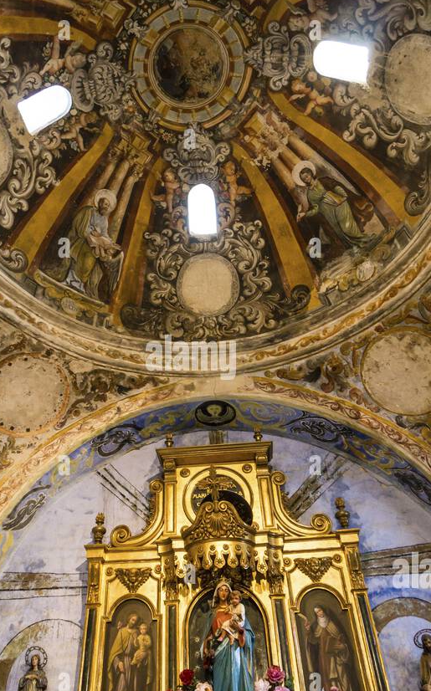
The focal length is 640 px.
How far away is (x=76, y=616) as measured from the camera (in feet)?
34.7

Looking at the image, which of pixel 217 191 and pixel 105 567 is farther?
pixel 217 191

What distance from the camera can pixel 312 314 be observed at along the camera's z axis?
40.8 ft

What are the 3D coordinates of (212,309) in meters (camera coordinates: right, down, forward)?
(-0.06, -0.70, 13.01)

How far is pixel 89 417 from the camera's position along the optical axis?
12.1m

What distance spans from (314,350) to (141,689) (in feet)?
21.8

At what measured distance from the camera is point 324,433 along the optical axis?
1242 cm

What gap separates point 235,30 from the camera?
12299 mm

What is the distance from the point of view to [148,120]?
12807mm

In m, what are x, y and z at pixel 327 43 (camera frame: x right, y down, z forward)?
(1.98, -5.32, 11.89)

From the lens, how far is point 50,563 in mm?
11231

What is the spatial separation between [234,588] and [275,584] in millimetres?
699

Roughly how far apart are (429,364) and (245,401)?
11.4 ft

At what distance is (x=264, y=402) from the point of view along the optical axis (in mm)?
12480

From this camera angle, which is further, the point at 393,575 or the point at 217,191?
the point at 217,191

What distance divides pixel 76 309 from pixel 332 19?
6.86 metres

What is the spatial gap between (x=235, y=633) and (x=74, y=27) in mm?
10620

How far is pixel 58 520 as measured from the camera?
38.7 ft

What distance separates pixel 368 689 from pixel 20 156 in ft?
35.1

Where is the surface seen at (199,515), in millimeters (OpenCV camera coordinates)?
(-283, 3023, 11085)
